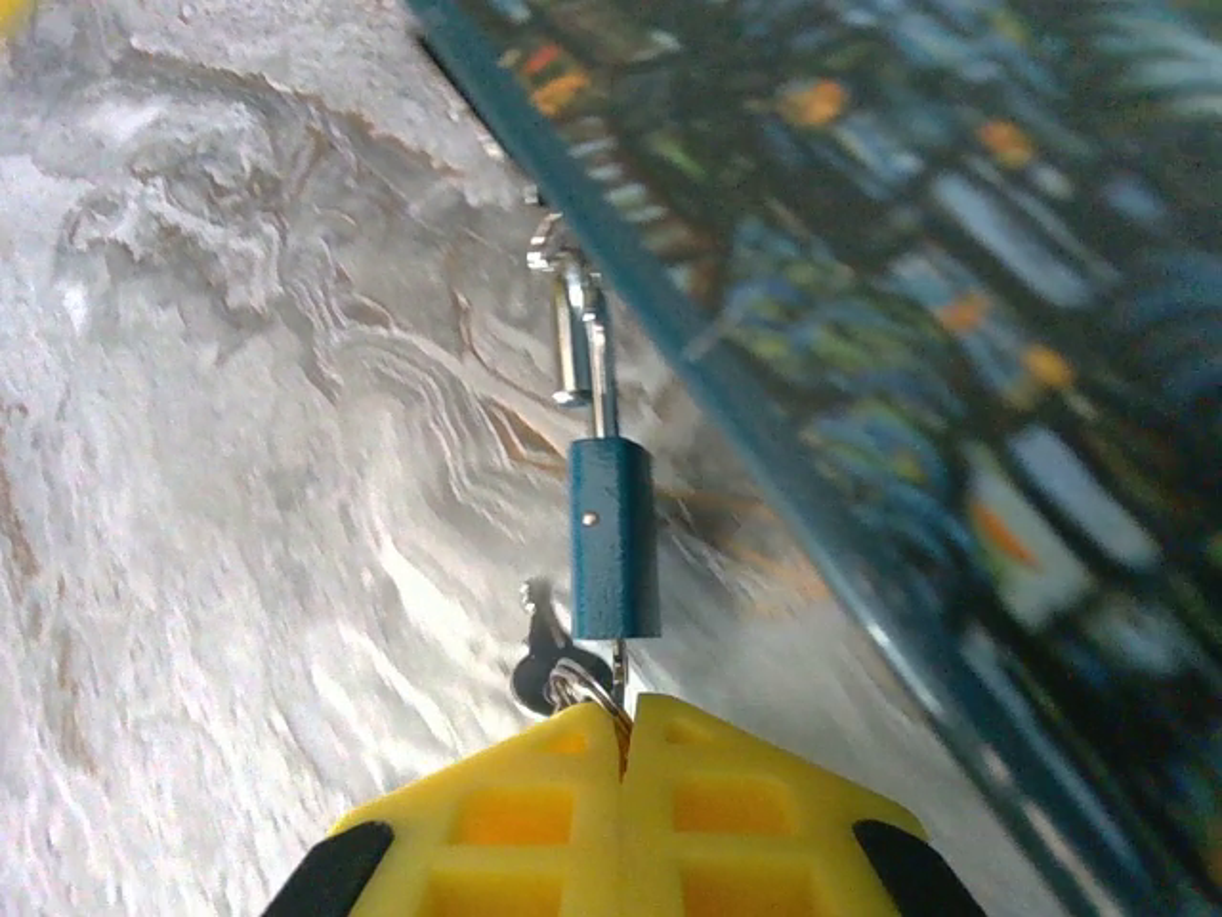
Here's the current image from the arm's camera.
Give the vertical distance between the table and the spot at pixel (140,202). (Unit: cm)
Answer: 0.0 cm
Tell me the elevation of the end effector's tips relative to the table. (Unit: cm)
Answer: 1.6 cm
